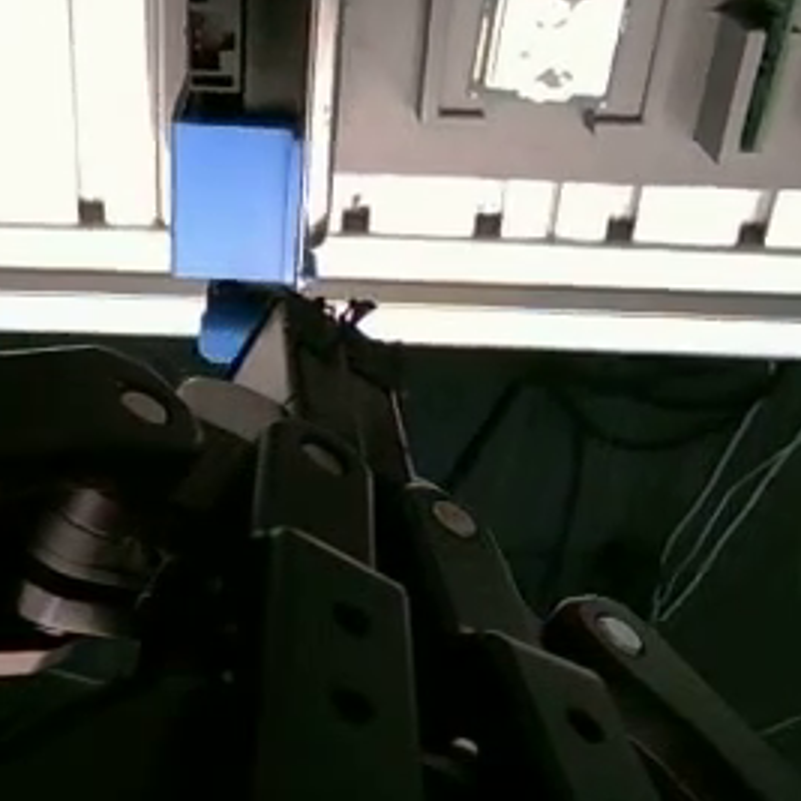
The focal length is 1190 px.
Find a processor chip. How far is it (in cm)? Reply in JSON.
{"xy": [553, 19], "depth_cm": 30.3}
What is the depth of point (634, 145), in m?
0.33
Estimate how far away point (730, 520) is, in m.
1.38
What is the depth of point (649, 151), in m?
0.33
